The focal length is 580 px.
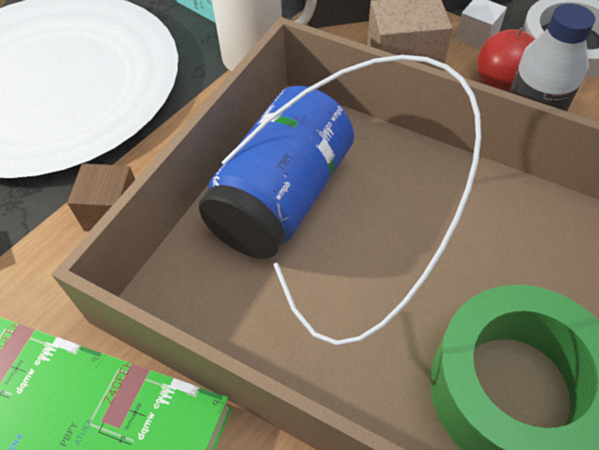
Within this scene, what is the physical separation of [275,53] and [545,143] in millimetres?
247

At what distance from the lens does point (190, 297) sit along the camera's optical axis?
1.472 ft

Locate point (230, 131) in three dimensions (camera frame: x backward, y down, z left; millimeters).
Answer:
(-509, -82, 61)

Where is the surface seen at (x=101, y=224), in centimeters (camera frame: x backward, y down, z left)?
(-40.2, 0.0, 13.7)

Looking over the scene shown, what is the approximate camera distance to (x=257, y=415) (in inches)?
15.63

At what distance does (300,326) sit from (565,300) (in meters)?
0.185

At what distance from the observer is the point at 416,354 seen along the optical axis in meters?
0.418

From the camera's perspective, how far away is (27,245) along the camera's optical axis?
483 mm

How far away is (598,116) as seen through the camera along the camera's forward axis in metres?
0.547

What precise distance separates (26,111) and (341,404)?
1.348 ft

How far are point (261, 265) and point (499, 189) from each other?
0.216 m

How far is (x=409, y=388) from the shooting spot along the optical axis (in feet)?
1.325

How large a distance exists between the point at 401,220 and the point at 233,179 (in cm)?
15.0

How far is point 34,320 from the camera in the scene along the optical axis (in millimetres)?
445

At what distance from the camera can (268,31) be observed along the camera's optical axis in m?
0.513

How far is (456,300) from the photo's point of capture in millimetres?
441

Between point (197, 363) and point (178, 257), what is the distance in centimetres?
12.3

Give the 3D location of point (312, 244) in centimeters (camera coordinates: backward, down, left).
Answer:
(-47.3, 1.6, -1.1)
